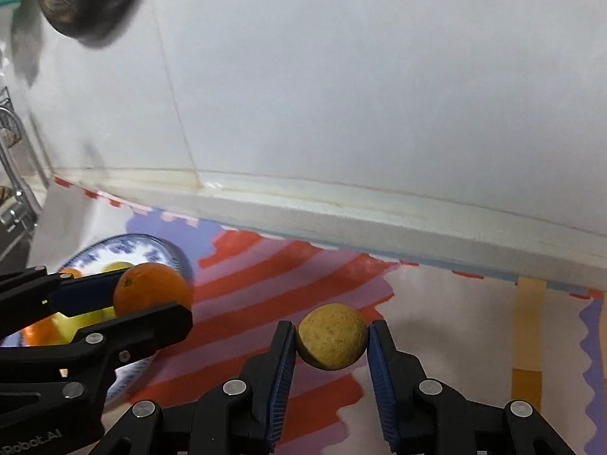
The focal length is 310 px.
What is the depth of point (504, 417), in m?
0.063
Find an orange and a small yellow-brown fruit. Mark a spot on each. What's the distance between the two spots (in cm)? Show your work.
Orange: pixel (152, 290), depth: about 11.7 cm
Small yellow-brown fruit: pixel (332, 336), depth: about 10.8 cm
Gap in the image plane: about 7.9 cm
Depth gap = 11.7 - 10.8 = 0.9 cm
Distance = sqrt(gap in the image plane^2 + depth gap^2) = sqrt(7.9^2 + 0.9^2) = 8.0 cm
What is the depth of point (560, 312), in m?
0.192
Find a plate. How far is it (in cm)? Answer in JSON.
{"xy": [137, 245], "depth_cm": 29.2}
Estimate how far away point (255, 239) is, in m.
0.283
